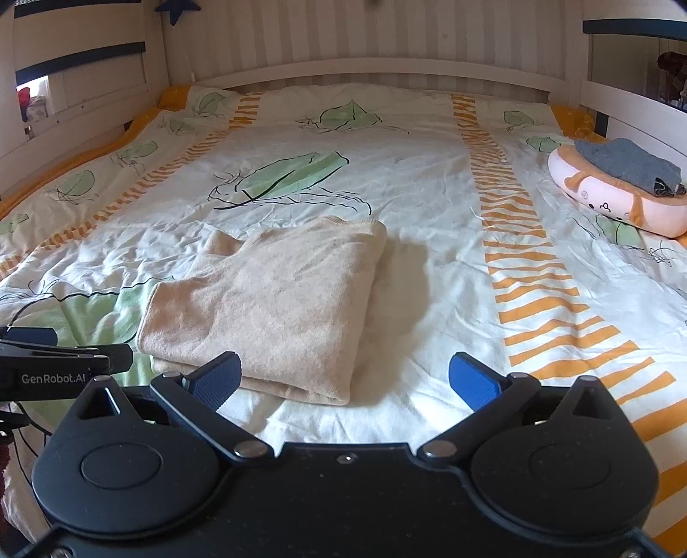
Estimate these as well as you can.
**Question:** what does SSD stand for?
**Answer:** Solid-state drive

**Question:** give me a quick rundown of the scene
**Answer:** An open two-finger gripper is facing a bed with leaf-patterned, striped bedding. A folded beige cloth lies near the middle of the bed. A round pink padded item with a dark grey cloth on it sits toward the right.

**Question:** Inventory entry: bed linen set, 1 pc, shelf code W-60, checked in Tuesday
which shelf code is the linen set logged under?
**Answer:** It's logged under shelf code W-60.

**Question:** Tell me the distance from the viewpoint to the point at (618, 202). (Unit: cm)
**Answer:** 39.5

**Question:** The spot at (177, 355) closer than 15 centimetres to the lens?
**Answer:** no

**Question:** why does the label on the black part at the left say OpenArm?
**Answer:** It doesn't, the label reads GenRobot.AI.

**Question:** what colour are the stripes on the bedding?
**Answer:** The stripes are orange.

